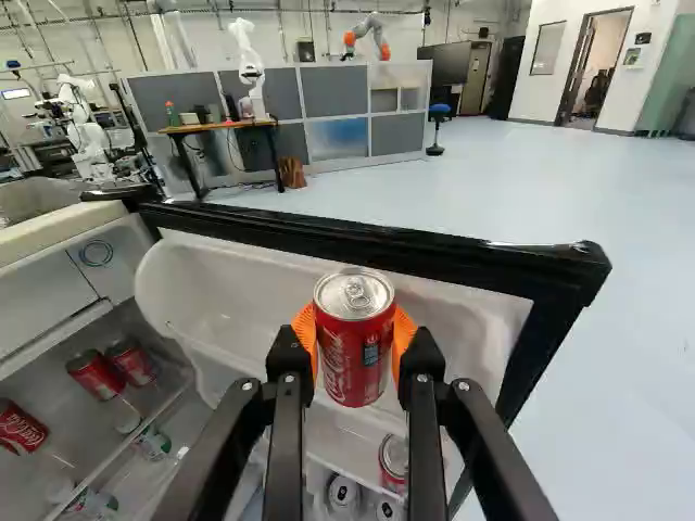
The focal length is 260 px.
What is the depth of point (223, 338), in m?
0.34
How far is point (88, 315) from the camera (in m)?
0.38
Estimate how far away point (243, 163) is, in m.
3.21
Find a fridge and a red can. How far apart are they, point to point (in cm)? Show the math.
Fridge: at (225, 274), depth ≈ 30.8 cm
Red can: at (124, 353), depth ≈ 49.6 cm
Gap in the image plane ≈ 33.8 cm
Depth gap = 49.6 - 30.8 = 18.8 cm
Distance = √(gap in the image plane² + depth gap²) = √(33.8² + 18.8²) = 38.7 cm
